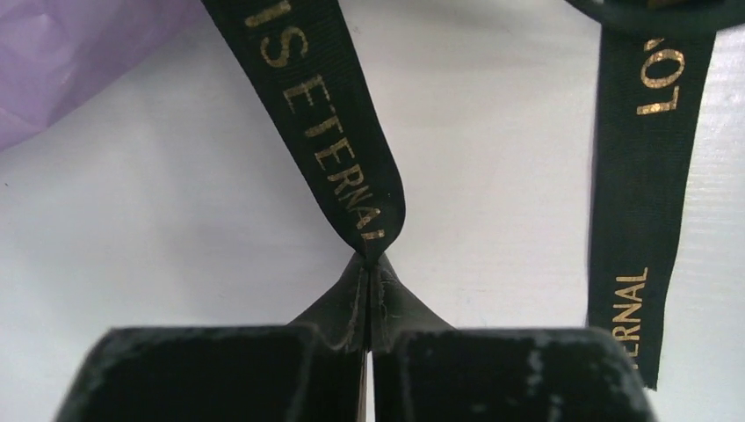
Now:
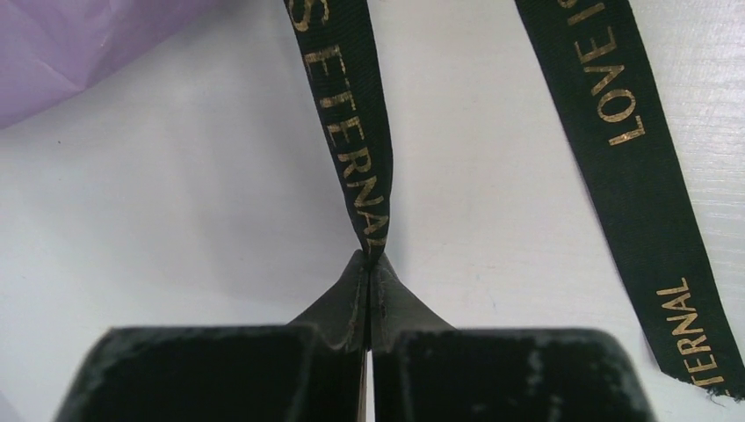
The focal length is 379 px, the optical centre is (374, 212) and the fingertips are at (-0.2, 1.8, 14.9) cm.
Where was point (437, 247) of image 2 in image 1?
[421, 261]
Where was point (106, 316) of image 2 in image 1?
[67, 337]
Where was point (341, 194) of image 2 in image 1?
[318, 207]
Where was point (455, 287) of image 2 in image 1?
[439, 296]
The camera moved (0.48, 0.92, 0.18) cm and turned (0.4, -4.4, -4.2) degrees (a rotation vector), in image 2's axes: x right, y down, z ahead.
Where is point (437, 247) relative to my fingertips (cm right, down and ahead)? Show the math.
In image 1: (421, 261)
Lens distortion: small
With the camera's turn undone = (421, 261) rotated by (-0.4, 4.4, 4.2) degrees = (447, 269)
Shift in y = 269 - 247 = 22 px
Pixels from centre = 269 - 212 = 57 px
Depth = (focal length * move down - pixels from centre * move ahead) / shift = (379 * 0.92 - 57 * 0.18) / 22 = (348.68 - 10.26) / 22 = 338.42 / 22 = 15.4 cm
Right of the camera = (x - centre x) * depth / focal length = (437 - 374) * 15.4 / 379 = 2.6 cm
Down from the camera = (y - centre y) * depth / focal length = (247 - 212) * 15.4 / 379 = 1.4 cm
From the fingertips = (right, down, depth) - fingertips = (2.6, 1.4, 15.4) - (-0.2, 1.8, 14.9) = (2.8, -0.4, 0.5) cm
If I closed now, would that point be between the fingertips? maybe
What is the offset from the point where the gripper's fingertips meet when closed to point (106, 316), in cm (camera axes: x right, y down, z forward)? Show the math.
In image 1: (67, 337)
Lens distortion: small
With the camera's turn undone = (67, 337) rotated by (-0.4, 4.4, 4.2) degrees = (104, 312)
Shift in y = 312 - 316 = -4 px, too small to triangulate
Depth: about 26.5 cm
Right of the camera: about -19.0 cm
Down from the camera: about 7.3 cm
From the fingertips = (right, down, depth) - fingertips = (-19.0, 7.3, 26.5) - (-0.2, 1.8, 14.9) = (-18.8, 5.5, 11.6) cm
If I closed now, would that point be between the fingertips? no
